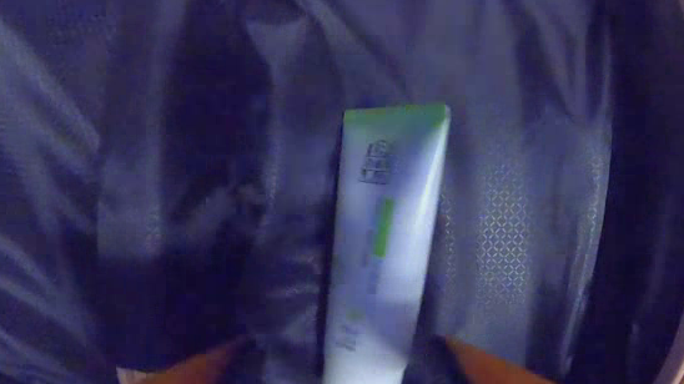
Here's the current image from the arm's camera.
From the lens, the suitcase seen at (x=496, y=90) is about 0.165 m away.
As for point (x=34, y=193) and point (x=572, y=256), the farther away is point (x=572, y=256).
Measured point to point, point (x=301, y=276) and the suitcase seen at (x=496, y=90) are 0.128 m apart.
